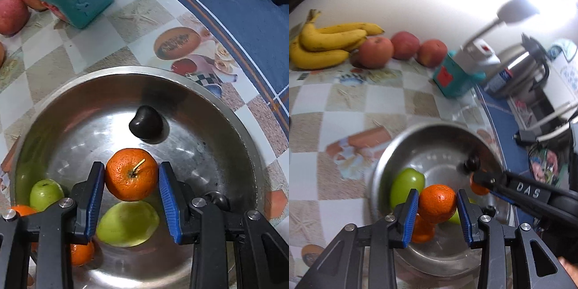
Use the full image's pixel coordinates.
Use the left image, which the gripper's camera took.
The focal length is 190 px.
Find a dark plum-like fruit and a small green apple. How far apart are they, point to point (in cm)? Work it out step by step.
Dark plum-like fruit: at (146, 122), depth ≈ 15.6 cm
Small green apple: at (45, 193), depth ≈ 15.4 cm
Difference in the image plane ≈ 11.3 cm
Depth difference = 15.6 - 15.4 = 0.2 cm
Total distance = sqrt(difference in the image plane^2 + depth difference^2) = sqrt(11.3^2 + 0.2^2) = 11.3 cm
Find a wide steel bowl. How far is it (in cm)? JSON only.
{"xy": [229, 116], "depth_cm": 12.9}
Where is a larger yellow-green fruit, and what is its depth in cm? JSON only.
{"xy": [127, 224], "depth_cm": 12.6}
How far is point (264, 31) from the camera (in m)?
0.166
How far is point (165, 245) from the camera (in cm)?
14.6
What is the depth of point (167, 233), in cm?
14.9
